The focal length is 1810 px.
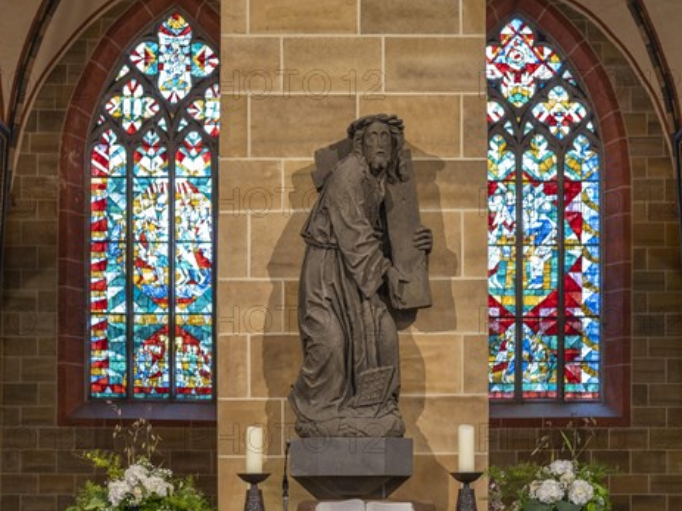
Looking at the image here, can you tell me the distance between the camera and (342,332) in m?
8.90

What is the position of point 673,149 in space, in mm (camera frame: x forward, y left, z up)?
(17190, -3154, 1005)

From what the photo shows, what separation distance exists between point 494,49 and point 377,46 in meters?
9.88

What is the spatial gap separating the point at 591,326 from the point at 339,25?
32.3ft

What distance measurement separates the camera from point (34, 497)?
725 inches

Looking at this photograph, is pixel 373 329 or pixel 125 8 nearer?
pixel 373 329

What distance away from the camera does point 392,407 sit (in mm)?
8873

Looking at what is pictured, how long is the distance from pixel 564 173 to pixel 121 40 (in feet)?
16.2

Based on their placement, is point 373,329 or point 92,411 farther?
point 92,411

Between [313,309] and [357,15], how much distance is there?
186cm

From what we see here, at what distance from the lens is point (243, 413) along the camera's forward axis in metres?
9.59

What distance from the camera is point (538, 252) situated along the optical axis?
19281 millimetres

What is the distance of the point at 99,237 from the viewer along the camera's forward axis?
19279mm

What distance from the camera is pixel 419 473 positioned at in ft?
31.1

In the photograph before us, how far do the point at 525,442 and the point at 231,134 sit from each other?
30.6 ft

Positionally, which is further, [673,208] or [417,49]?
[673,208]

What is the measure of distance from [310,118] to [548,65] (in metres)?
10.1

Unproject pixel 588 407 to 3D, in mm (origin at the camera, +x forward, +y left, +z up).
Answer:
(18697, -2549, -1563)

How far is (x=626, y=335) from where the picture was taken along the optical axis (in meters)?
18.8

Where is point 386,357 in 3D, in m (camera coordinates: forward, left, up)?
(8.93, -0.22, -0.50)

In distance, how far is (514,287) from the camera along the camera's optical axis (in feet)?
63.1
